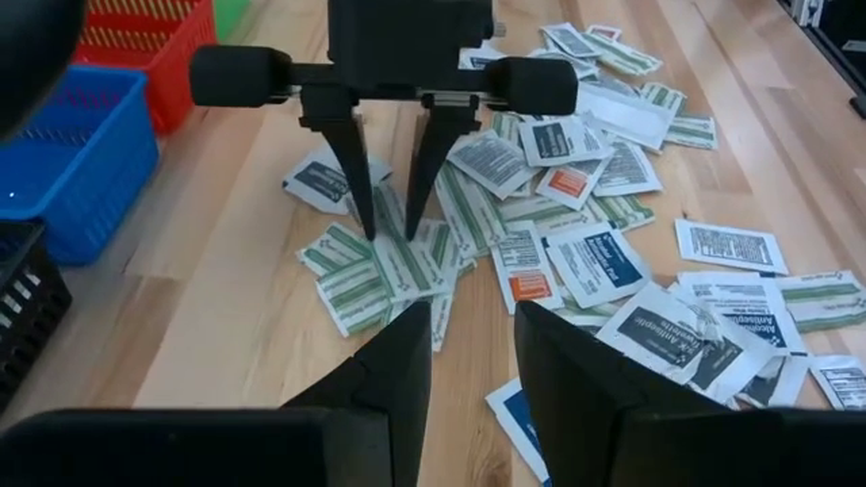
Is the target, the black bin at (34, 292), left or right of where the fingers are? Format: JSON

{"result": "left"}

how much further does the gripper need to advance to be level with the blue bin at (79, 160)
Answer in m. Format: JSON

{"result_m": 0.115}

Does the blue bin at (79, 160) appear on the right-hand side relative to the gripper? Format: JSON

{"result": false}

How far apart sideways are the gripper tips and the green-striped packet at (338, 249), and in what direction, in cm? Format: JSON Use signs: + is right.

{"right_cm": -6.7}

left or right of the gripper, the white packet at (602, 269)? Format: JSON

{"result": "right"}

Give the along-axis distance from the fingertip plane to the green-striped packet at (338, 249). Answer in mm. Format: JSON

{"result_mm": 143}

